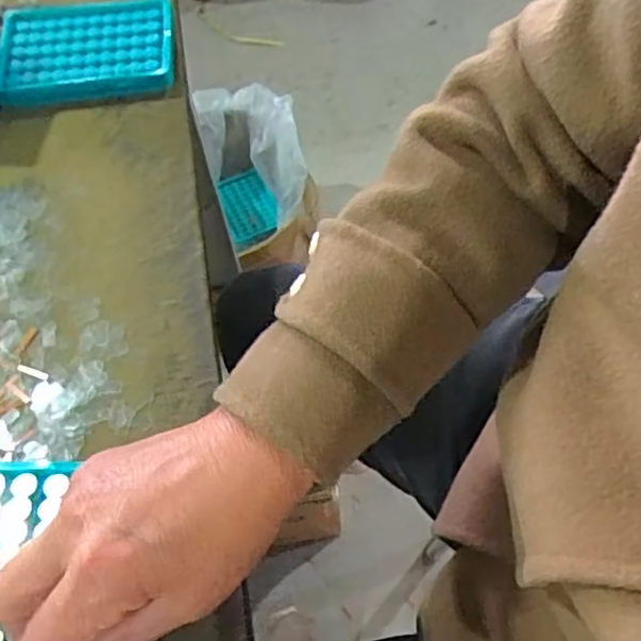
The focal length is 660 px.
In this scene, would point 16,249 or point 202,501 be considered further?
point 16,249

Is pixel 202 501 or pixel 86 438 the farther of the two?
pixel 86 438

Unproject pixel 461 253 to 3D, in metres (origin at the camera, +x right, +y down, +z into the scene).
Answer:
(0.062, -0.030, 0.289)

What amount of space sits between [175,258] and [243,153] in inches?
29.47

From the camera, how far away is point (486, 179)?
28.9 centimetres

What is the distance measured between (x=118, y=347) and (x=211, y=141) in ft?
2.484

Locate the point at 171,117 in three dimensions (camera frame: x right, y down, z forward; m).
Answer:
(-0.109, -0.149, 0.491)

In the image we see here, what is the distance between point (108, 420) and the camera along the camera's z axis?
0.369m

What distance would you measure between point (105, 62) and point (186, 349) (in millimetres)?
254

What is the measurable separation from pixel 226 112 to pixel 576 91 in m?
0.894

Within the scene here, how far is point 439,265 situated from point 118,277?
227 mm

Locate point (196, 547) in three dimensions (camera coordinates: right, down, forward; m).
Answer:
(-0.046, 0.085, 0.245)

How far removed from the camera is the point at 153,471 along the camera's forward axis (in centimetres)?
25.8

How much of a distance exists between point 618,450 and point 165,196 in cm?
34.0

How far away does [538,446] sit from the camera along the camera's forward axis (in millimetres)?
241

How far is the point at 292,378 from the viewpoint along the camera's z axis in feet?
0.879

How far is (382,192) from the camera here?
0.301m

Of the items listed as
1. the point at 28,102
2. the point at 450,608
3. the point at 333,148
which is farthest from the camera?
the point at 333,148

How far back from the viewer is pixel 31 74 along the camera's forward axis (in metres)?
0.502

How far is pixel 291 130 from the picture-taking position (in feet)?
3.201

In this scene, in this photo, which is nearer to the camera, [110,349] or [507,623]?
[507,623]

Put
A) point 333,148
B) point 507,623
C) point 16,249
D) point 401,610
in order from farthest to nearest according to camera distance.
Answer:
point 333,148, point 401,610, point 16,249, point 507,623

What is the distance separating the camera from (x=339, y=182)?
1.423 metres
